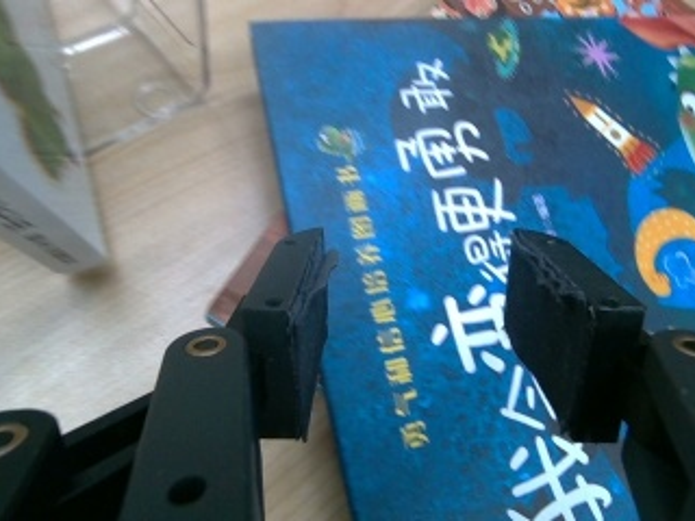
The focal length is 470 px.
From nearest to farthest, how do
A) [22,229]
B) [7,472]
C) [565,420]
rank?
[7,472], [565,420], [22,229]

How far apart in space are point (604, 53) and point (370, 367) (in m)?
0.175

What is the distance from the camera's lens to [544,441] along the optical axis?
5.57 inches

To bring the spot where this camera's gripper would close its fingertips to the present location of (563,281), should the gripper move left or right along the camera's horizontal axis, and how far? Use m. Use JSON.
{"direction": "right", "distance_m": 0.023}

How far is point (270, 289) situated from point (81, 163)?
116mm

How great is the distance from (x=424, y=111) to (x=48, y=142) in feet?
0.393

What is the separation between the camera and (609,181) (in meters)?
0.178

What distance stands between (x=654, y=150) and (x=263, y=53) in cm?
16.1

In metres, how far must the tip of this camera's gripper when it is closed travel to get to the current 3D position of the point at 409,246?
0.044

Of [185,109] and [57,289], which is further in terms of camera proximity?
[185,109]

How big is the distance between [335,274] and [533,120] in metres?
0.103

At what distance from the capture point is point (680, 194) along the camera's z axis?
0.184 m

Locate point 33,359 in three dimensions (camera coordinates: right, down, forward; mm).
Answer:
(-97, 31, 150)

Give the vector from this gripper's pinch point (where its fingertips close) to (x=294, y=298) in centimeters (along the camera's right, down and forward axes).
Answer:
(-2.4, 0.4, -3.2)

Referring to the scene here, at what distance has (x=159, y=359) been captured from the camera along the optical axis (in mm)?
156

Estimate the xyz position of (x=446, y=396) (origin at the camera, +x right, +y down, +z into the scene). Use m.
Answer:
(0.030, 0.041, 0.140)

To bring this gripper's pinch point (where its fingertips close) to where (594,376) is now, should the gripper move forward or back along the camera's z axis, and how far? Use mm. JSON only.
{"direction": "back", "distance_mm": 38}

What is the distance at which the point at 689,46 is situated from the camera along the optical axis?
0.214 meters

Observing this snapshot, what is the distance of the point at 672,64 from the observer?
0.682 ft

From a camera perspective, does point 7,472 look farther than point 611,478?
No

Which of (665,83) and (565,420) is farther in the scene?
(665,83)

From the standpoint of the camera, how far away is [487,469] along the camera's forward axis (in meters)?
0.136

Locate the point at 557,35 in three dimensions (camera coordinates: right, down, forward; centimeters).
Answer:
(9.1, -9.8, 19.9)

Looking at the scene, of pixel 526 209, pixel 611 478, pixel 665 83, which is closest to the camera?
pixel 611 478

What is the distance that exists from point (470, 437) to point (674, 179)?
138mm

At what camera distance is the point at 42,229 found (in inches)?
4.83

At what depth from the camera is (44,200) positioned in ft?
0.380
